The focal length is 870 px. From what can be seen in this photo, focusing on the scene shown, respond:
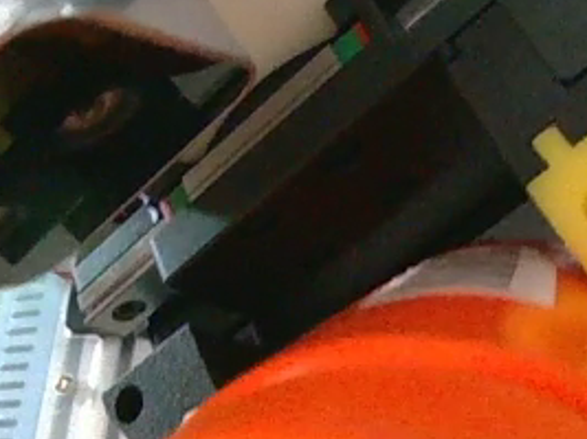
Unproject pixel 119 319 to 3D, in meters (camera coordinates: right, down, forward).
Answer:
(-0.028, 0.016, 0.142)

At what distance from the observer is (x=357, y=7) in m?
0.124

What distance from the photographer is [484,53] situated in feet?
0.365

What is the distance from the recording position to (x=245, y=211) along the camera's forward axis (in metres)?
0.125

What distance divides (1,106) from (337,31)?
6.0 cm

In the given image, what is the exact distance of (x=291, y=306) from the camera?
0.135m

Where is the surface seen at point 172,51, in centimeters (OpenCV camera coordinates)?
(-1.2, -1.6, 8.9)

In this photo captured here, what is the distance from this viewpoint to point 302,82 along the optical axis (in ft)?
0.418

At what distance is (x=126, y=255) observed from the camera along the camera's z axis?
0.141 meters

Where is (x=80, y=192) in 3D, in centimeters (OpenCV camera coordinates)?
(-2.6, -0.3, 10.8)

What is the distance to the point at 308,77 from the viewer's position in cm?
12.7

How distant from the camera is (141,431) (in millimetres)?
138

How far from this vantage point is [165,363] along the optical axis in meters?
0.139

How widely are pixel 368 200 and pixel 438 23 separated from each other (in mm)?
26
